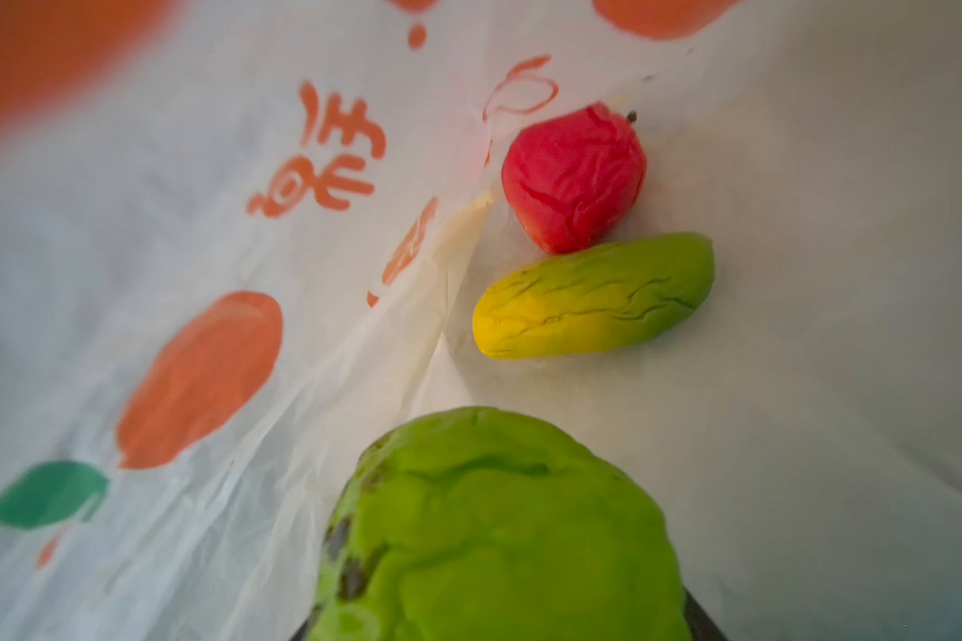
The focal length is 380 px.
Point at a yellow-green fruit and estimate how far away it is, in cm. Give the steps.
Pixel: (597, 299)
Opposite edges: (473, 328), (713, 272)
Apparent size = √((713 − 473)² + (328 − 272)²) = 246 px
Physical size ≈ 12.1 cm
Depth = focal length × physical size / apparent size = 380 × 12.1 / 246 = 18.7 cm
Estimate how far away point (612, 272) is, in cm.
17.7
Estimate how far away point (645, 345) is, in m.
0.19
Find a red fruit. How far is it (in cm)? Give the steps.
Pixel: (574, 164)
Opposite edges: (510, 204), (645, 157)
Apparent size = √((645 − 510)² + (204 − 157)²) = 143 px
Physical size ≈ 6.8 cm
Depth = focal length × physical size / apparent size = 380 × 6.8 / 143 = 18.1 cm
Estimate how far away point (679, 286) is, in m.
0.17
